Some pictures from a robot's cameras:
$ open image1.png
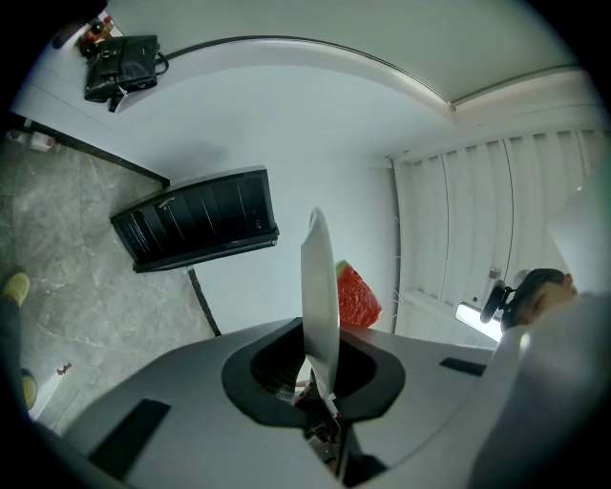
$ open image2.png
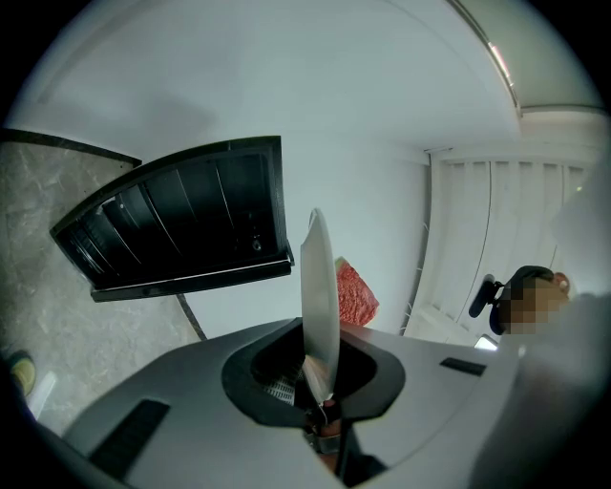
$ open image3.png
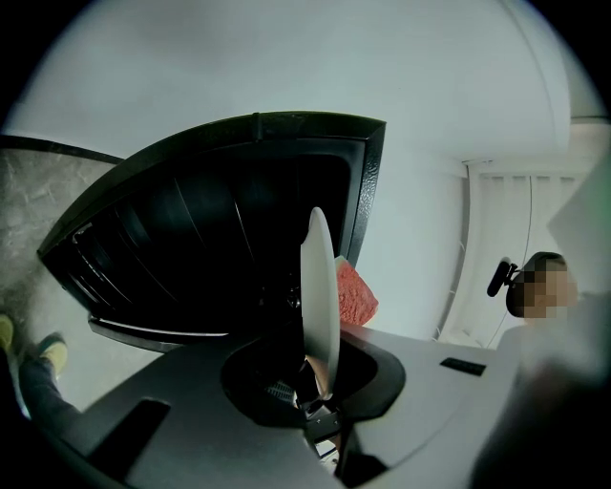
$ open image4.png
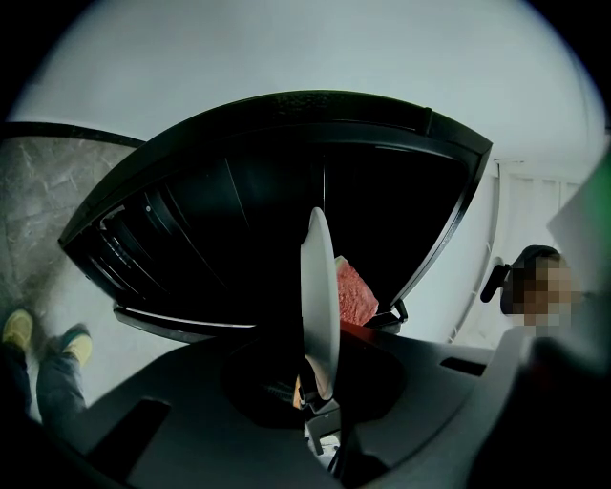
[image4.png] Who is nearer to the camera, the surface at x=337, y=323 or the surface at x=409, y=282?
The surface at x=337, y=323 is nearer the lens.

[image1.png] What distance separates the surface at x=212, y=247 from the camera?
Depth: 2.5 ft.

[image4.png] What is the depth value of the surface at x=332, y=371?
Estimated at 0.2 ft.

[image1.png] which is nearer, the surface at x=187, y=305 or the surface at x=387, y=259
Closer: the surface at x=187, y=305

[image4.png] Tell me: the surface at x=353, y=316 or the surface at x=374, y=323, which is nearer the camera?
The surface at x=353, y=316 is the nearer one.

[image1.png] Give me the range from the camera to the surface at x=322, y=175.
About 4.9 ft from the camera.

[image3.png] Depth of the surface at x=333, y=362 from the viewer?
It's 0.2 ft away.

